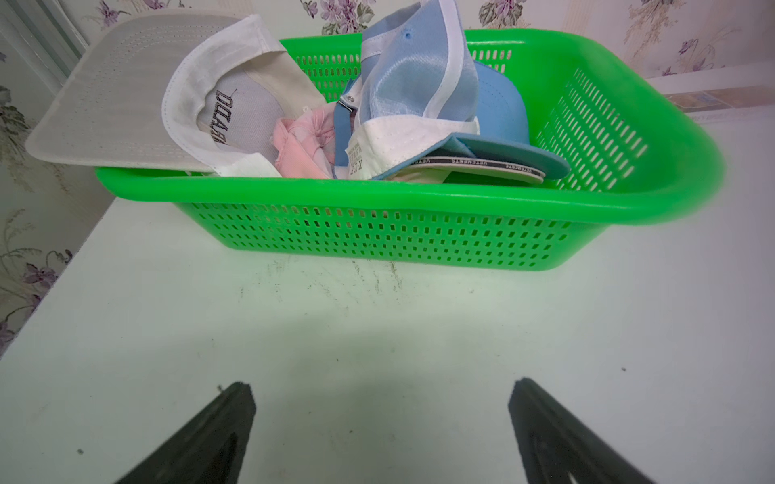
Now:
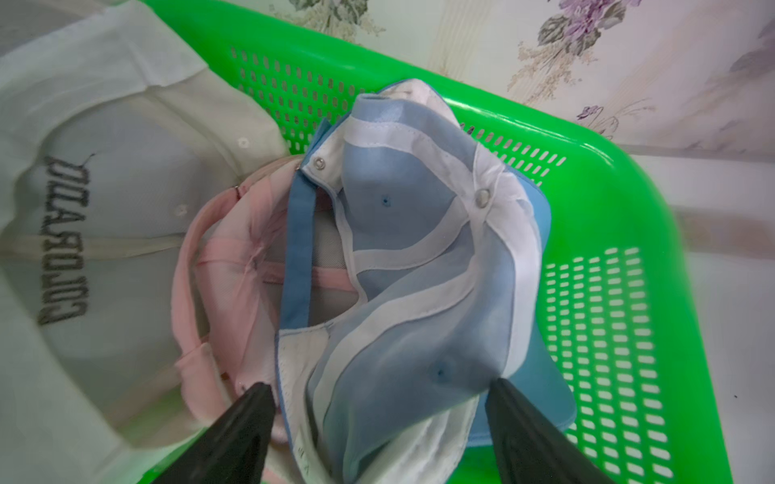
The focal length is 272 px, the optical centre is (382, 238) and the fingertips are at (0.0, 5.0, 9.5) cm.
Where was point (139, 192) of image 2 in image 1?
[253, 118]
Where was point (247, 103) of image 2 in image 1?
[307, 79]
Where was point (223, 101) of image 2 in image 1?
[295, 76]
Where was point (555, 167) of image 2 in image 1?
[509, 61]
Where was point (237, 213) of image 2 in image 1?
[305, 115]
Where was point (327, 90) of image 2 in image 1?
[350, 64]
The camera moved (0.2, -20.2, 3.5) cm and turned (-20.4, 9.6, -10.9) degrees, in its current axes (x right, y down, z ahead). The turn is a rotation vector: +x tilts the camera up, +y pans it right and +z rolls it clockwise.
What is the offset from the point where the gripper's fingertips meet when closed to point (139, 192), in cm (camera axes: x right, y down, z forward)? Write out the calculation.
In image 1: (253, 118)
Lens distortion: small
Corrected for the turn = (253, 118) rotated by (20.4, -9.6, 10.9) degrees = (186, -95)
Disparity in y = -95 - 192 = -287 px
Pixels from centre = -95 - 238 = -333 px
Depth = (focal length × move down - pixels from centre × move ahead) / disparity = (272 × (-20.2) - (-333) × 3.5) / (-287) = (-5494.4 - (-1165.5)) / (-287) = -4328.9 / (-287) = 15.1 cm
Right of the camera ≈ -13.5 cm
Down from the camera ≈ -2.4 cm
Offset = (right, down, depth) - fingertips = (-13.5, -2.4, 15.1) - (0.0, 5.0, 9.5) = (-13.5, -7.4, 5.6) cm
Would the fingertips close on that exact spot? no
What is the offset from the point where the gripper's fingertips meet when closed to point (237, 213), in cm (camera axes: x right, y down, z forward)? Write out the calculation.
In image 1: (305, 115)
Lens distortion: small
Corrected for the turn = (305, 115) rotated by (20.4, -9.6, 10.9) degrees = (266, -72)
Disparity in y = -72 - 213 = -285 px
Pixels from centre = -72 - 238 = -310 px
Depth = (focal length × move down - pixels from centre × move ahead) / disparity = (272 × (-20.2) - (-310) × 3.5) / (-285) = (-5494.4 - (-1085)) / (-285) = -4409.4 / (-285) = 15.5 cm
Right of the camera = (x - centre x) × depth / focal length = (237 - 382) × 15.5 / 272 = -8.3 cm
Down from the camera = (y - centre y) × depth / focal length = (213 - 238) × 15.5 / 272 = -1.4 cm
Offset = (right, down, depth) - fingertips = (-8.3, -1.4, 15.5) - (0.0, 5.0, 9.5) = (-8.3, -6.4, 6.0) cm
Would the fingertips close on that exact spot? no
